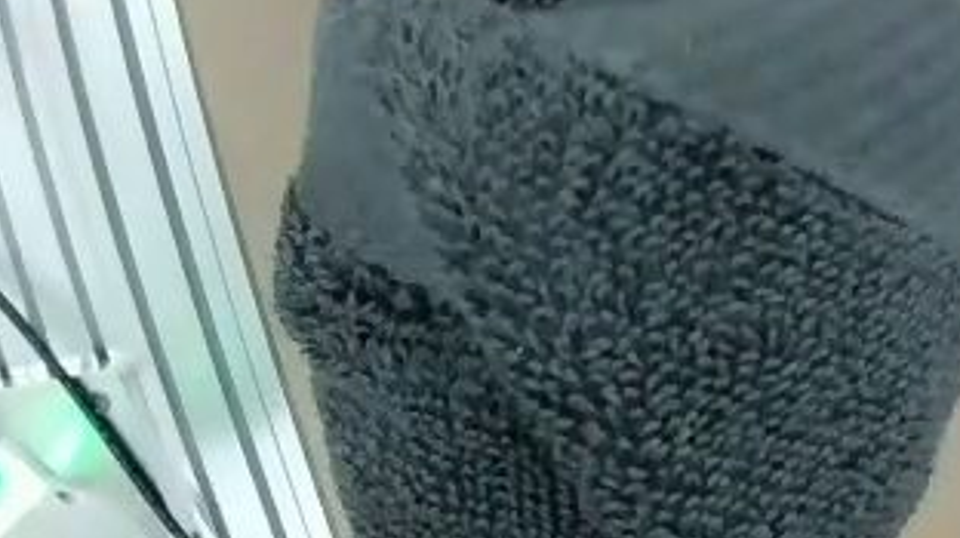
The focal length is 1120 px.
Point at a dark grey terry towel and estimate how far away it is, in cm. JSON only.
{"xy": [684, 121], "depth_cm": 8.0}
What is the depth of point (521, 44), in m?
0.08
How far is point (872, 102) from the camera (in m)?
0.09
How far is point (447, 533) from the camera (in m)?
0.09
